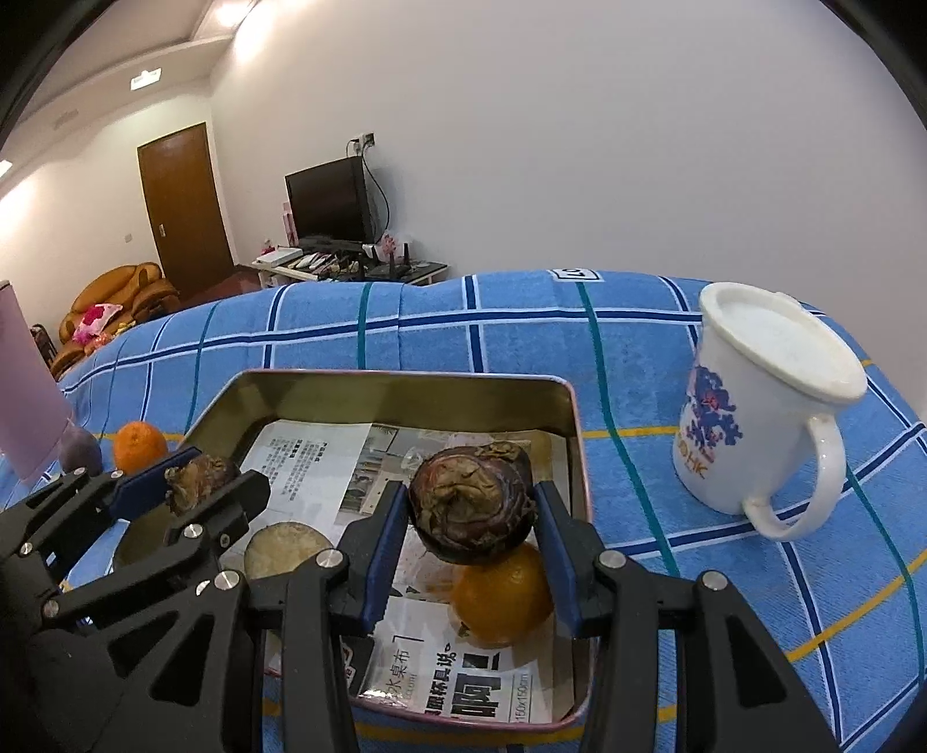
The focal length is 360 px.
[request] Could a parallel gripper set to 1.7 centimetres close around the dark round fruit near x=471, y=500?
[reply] No.
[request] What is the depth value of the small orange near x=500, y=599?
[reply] 10.4 centimetres, roughly.
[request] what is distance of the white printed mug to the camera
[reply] 10.0 centimetres.
